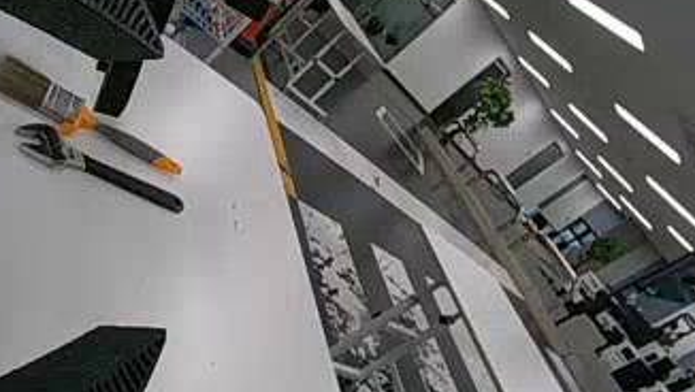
Does the surface at 65,109 lie beyond 100 cm of the camera? Return a boolean. Answer: False
Please tell me the depth of the surface at 444,280 as seen from the camera. Answer: Looks like 135 cm.
How far from the camera would you say the surface at 357,309 is? Answer: About 242 cm.
How far apart, point to point, are the surface at 580,184 and the surface at 553,69? Answer: I get 214 cm.
Is the surface at 553,69 or is the surface at 11,156 the farther one from the camera? Answer: The surface at 553,69 is the farther one.
i need the depth for the surface at 79,152 Answer: The camera is 48 cm from the surface at 79,152.
Depth of the surface at 580,184 from the viewer? Answer: Approximately 795 cm.
